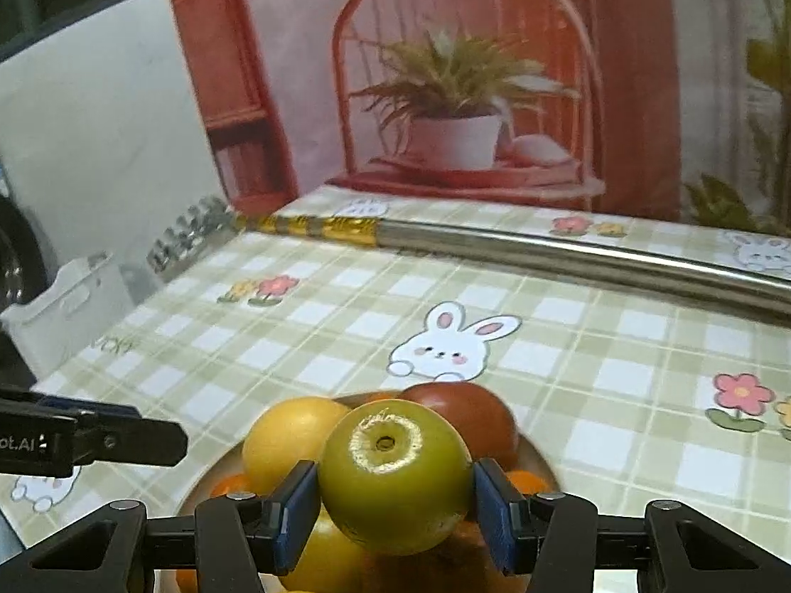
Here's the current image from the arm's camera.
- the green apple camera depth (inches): 5
